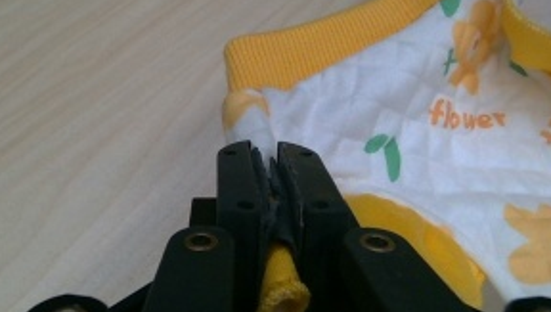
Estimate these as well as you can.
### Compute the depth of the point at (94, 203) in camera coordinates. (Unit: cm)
Its depth is about 17.3 cm.

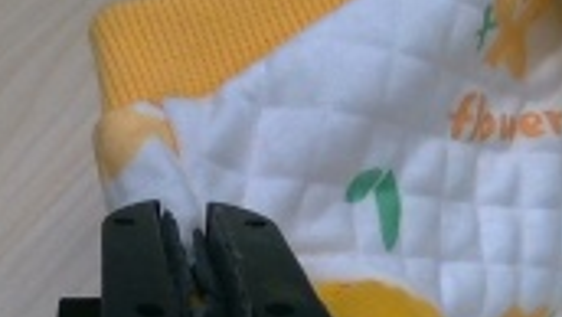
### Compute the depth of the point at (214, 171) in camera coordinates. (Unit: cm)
Its depth is about 12.1 cm.

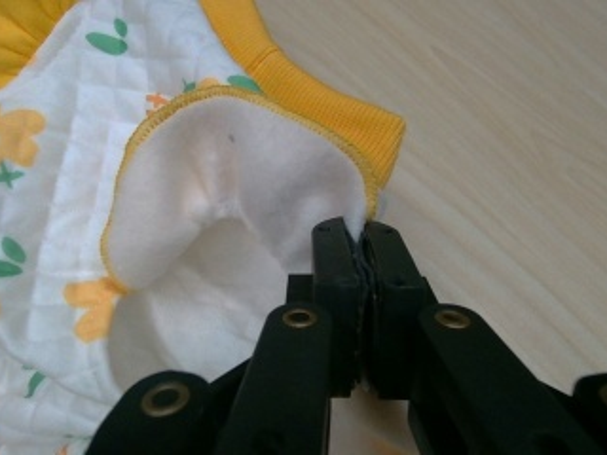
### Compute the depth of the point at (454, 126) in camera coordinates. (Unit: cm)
Its depth is about 21.2 cm.

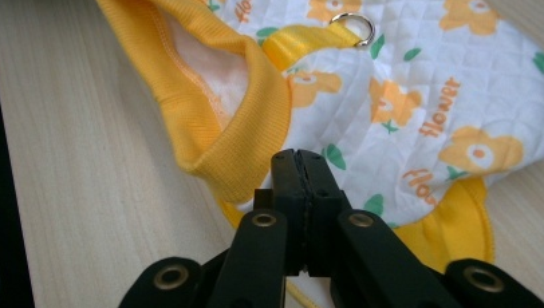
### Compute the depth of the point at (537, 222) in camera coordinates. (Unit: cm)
Its depth is about 13.3 cm.

